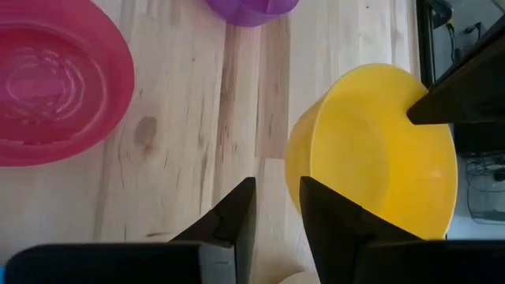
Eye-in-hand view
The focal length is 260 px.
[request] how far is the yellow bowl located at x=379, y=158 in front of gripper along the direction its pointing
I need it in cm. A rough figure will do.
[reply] 8
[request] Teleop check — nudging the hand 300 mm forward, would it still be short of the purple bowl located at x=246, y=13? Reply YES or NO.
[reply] NO.
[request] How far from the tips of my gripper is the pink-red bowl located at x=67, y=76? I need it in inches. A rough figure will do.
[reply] 7
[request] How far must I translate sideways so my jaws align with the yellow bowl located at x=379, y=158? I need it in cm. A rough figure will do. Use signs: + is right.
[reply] 8
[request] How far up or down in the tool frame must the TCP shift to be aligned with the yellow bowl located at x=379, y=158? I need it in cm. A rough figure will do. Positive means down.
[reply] 2
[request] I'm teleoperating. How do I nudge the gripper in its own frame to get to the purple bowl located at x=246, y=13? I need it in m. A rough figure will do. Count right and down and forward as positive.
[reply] (-0.02, -0.09, 0.19)
